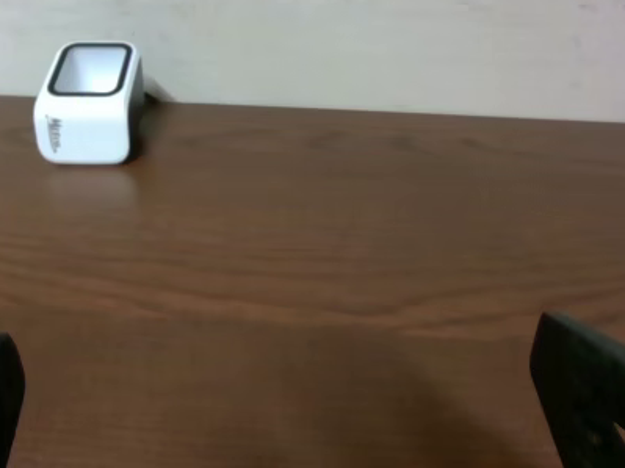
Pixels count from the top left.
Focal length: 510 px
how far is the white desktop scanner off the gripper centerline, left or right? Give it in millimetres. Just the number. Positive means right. -163
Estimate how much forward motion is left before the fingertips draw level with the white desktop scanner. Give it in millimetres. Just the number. 381
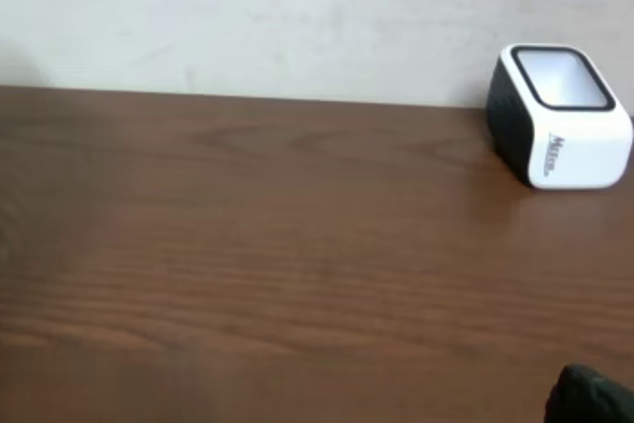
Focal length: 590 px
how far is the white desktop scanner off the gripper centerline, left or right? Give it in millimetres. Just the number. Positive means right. +232
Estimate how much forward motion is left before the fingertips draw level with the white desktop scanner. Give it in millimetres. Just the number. 374
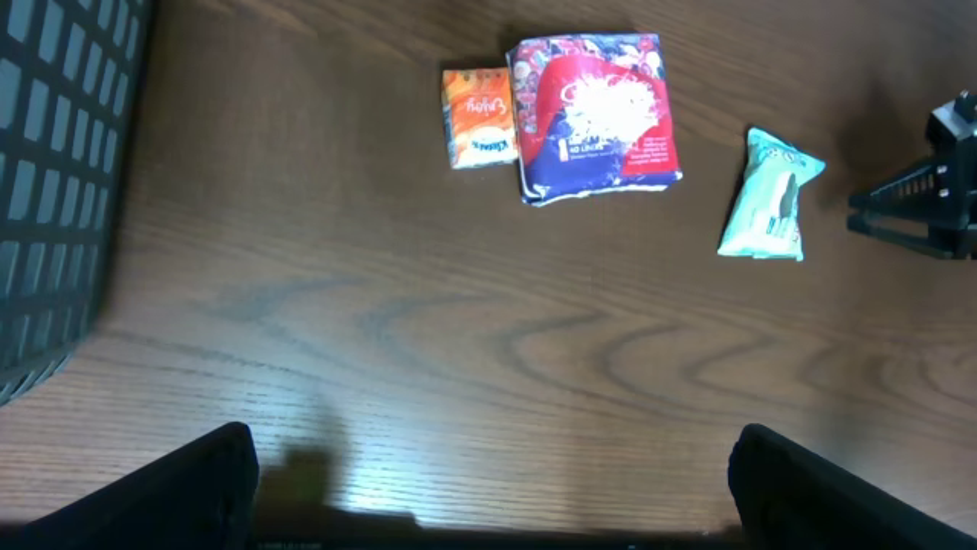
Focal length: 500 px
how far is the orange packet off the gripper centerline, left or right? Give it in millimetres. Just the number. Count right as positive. -11
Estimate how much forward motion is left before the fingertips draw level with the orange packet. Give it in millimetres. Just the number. 342
